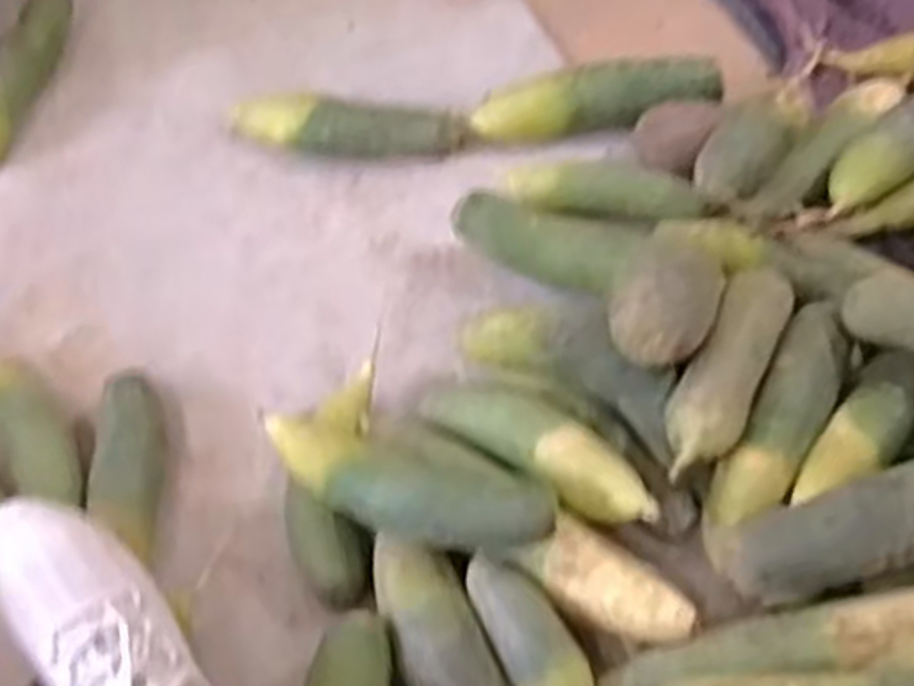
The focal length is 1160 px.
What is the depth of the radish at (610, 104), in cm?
111.4
